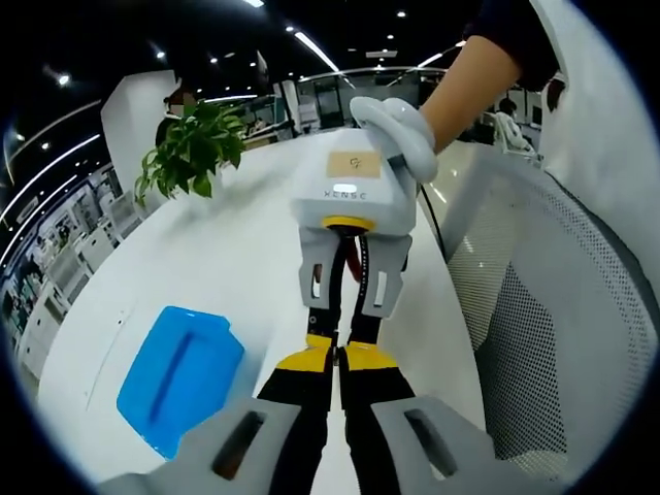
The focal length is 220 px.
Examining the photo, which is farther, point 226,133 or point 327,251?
point 226,133

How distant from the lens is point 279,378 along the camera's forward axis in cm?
7.1

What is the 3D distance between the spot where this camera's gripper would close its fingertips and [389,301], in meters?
0.055

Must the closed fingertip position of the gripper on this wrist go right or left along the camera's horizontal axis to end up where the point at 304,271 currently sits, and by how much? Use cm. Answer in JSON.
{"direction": "left", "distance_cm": 2.7}

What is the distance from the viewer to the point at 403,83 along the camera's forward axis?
13.488 ft

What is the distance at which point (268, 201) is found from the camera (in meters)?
0.554

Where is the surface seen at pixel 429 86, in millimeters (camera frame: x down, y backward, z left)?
(-4088, -3984, -2390)

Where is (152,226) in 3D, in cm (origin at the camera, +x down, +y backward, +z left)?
(-9.0, -66.9, 76.3)

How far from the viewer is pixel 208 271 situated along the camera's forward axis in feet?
1.145

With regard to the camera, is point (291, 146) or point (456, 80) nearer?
point (456, 80)

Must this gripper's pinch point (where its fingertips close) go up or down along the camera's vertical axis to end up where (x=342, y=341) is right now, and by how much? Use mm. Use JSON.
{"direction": "down", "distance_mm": 40}

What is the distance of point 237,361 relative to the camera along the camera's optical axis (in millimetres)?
200

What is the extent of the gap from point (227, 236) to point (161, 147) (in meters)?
0.390

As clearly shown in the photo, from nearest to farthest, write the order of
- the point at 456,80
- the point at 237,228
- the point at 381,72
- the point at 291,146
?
1. the point at 456,80
2. the point at 237,228
3. the point at 291,146
4. the point at 381,72

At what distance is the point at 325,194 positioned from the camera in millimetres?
95

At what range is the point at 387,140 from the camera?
0.321ft

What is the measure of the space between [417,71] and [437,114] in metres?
6.023

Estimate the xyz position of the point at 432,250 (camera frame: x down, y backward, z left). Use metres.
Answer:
(0.003, -0.300, -0.145)

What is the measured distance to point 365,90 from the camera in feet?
14.304

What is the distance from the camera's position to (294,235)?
395 millimetres

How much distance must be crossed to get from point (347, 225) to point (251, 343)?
0.659ft

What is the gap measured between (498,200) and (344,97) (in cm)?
566.2

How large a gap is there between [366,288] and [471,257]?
0.204 m

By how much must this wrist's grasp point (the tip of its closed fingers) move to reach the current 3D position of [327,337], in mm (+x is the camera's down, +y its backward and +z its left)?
(11, -42, 9)

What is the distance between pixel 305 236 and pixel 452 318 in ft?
0.587

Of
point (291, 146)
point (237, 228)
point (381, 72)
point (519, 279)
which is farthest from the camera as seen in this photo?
point (381, 72)
